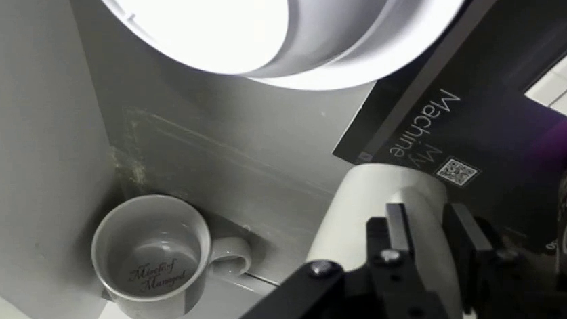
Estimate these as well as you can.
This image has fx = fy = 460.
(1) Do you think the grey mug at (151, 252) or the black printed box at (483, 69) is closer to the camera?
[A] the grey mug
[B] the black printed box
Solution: B
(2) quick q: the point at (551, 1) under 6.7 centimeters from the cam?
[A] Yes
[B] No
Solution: B
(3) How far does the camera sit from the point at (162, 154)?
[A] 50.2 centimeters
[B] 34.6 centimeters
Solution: B
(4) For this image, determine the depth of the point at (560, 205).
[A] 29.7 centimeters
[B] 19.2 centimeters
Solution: B
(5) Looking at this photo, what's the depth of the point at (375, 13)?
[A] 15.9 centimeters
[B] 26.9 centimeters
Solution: A
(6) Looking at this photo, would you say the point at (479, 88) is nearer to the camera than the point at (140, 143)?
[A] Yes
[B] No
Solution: A
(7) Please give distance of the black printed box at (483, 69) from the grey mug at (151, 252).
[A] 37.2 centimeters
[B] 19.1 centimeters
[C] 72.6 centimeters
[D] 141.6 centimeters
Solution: A
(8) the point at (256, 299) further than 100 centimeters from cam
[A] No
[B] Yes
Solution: A
